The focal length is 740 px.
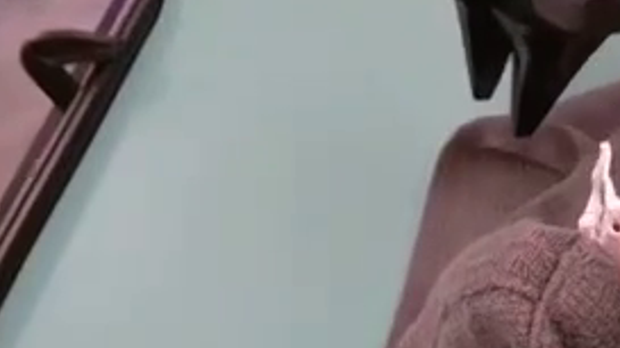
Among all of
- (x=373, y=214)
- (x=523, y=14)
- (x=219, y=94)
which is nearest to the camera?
(x=523, y=14)

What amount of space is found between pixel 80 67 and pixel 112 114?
70 millimetres

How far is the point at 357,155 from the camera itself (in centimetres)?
51.6

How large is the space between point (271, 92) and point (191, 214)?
0.406 feet

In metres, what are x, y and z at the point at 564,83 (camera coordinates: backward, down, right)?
(-0.347, -0.045, 0.122)

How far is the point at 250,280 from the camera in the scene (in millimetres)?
480

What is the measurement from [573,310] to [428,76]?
44.8cm

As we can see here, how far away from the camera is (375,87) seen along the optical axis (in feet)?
1.835

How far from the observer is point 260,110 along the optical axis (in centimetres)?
60.3

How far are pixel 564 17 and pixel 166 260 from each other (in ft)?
1.112

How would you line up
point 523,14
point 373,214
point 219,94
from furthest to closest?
point 219,94 → point 373,214 → point 523,14

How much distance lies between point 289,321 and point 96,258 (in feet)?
0.611

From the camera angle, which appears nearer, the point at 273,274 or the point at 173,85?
the point at 273,274

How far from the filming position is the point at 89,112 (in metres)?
0.691

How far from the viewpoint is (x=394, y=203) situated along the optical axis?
18.50 inches

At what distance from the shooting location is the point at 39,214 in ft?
2.059

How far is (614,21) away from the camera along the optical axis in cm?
27.9

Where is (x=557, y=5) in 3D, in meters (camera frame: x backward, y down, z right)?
(-0.281, -0.066, 0.096)

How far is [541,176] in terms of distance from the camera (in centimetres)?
40.8

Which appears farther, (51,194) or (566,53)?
(51,194)

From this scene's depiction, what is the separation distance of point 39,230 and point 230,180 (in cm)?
16.5

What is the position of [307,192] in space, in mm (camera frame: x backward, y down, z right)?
(-513, 13, 0)

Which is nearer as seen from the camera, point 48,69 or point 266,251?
point 266,251
